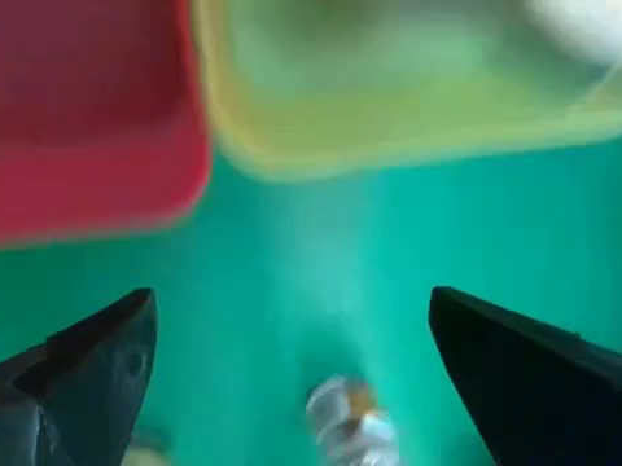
For alignment with the yellow tray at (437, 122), would you move the gripper left or right?
right
If we only count the gripper's forward direction, how far is the yellow tray from the fingertips (m)?
0.025 metres
Along the hand's up/down axis, how far is the yellow tray from the gripper's pointing line (m)?
0.044 metres up
